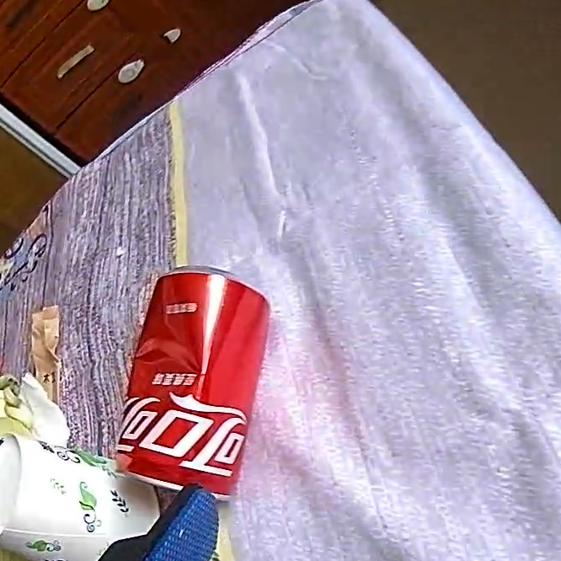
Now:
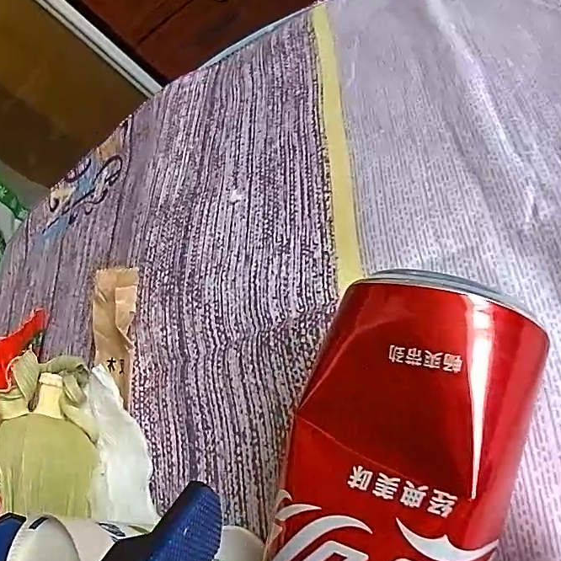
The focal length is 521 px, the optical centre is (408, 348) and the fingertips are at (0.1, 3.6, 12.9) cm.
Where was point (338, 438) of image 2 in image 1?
[146, 361]
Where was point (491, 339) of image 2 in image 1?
[222, 295]
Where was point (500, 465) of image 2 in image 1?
[225, 360]
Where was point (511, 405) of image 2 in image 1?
[236, 331]
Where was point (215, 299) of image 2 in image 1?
[108, 320]
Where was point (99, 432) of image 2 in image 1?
[33, 420]
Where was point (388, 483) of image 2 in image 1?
[169, 377]
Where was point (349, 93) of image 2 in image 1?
[189, 167]
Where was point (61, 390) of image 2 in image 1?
[4, 399]
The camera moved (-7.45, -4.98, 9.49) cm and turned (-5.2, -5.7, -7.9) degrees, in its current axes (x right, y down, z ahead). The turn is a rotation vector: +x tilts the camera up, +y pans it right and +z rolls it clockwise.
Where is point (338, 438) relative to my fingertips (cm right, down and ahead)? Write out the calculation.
In image 1: (146, 361)
Lens distortion: significant, but it mostly cancels in the depth
Corrected for the turn = (146, 361) rotated by (5.2, 5.7, 7.9) degrees = (211, 283)
Disparity in y = 283 - 438 = -155 px
Pixels from centre = 283 - 348 = -65 px
Depth = (focal length * move down - pixels from centre * move ahead) / disparity = (521 * (-4.98) - (-65) * 9.49) / (-155) = (-2594.58 - (-616.85)) / (-155) = -1977.73 / (-155) = 12.8 cm
Right of the camera = (x - centre x) * depth / focal length = (338 - 408) * 12.8 / 521 = -1.7 cm
Down from the camera = (y - centre y) * depth / focal length = (438 - 348) * 12.8 / 521 = 2.2 cm
From the fingertips = (right, down, depth) - fingertips = (-1.7, 2.2, 12.8) - (0.1, 3.6, 12.9) = (-1.8, -1.4, -0.1) cm
Between the fingers? maybe
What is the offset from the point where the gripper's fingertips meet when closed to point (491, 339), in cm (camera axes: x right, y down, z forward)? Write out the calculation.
In image 1: (222, 295)
Lens distortion: too large to triangulate
Estimated depth ~ 11.6 cm
Right of the camera = (x - centre x) * depth / focal length = (491 - 408) * 11.6 / 521 = 1.8 cm
Down from the camera = (y - centre y) * depth / focal length = (339 - 348) * 11.6 / 521 = -0.2 cm
From the fingertips = (right, down, depth) - fingertips = (1.8, -0.2, 11.6) - (0.1, 3.6, 12.9) = (1.7, -3.8, -1.3) cm
Between the fingers? no
